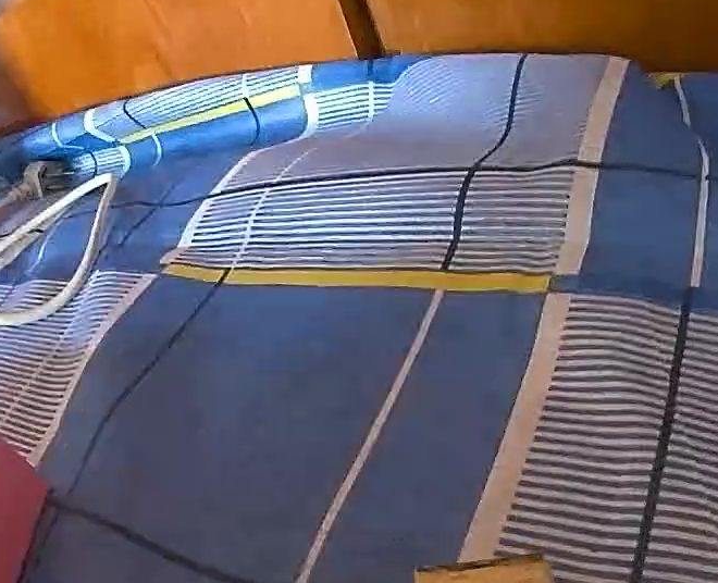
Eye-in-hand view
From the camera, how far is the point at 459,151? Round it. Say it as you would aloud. Twenty-six centimetres
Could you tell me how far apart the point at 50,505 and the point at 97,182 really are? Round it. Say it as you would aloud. Twenty-six centimetres
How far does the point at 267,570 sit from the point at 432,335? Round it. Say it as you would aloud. Eight centimetres
